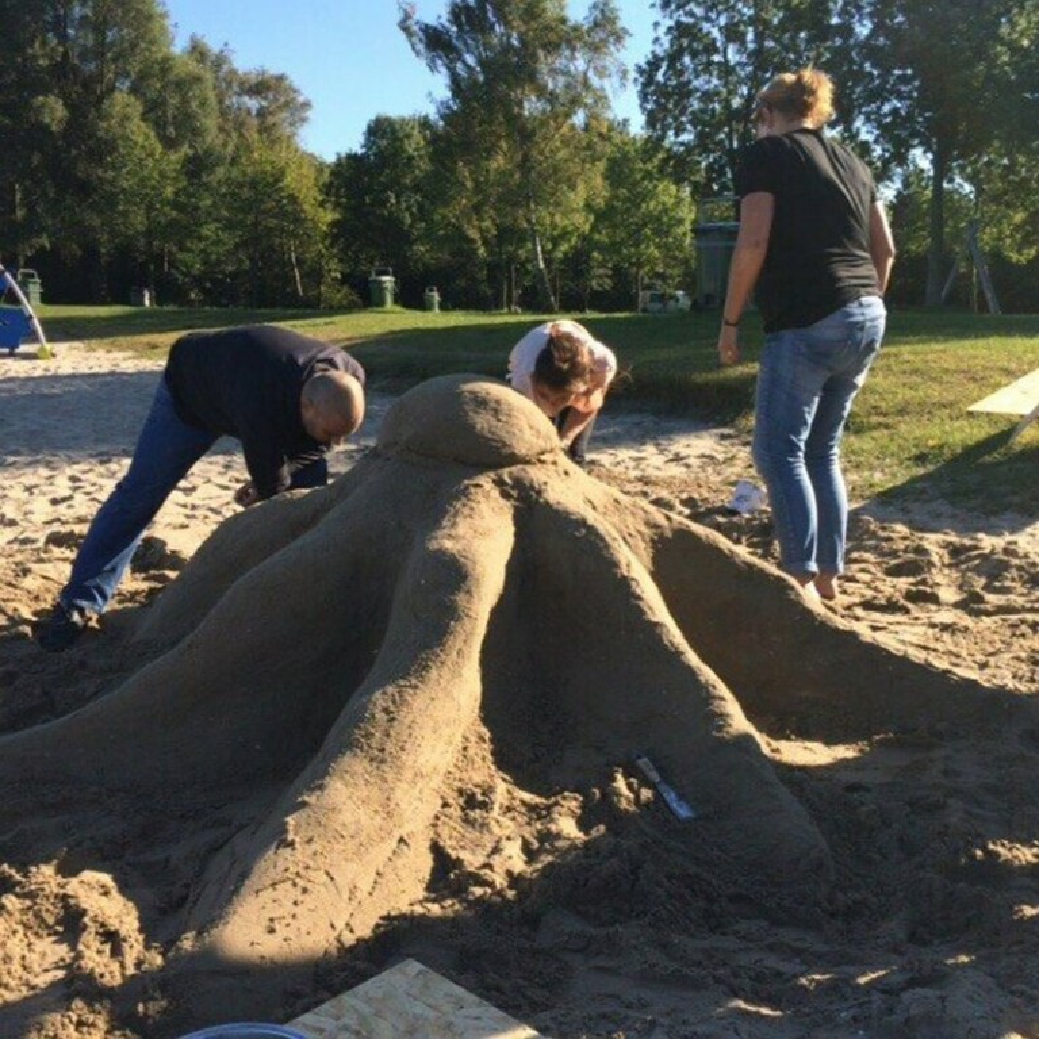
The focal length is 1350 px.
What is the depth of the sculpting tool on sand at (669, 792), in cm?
342.7
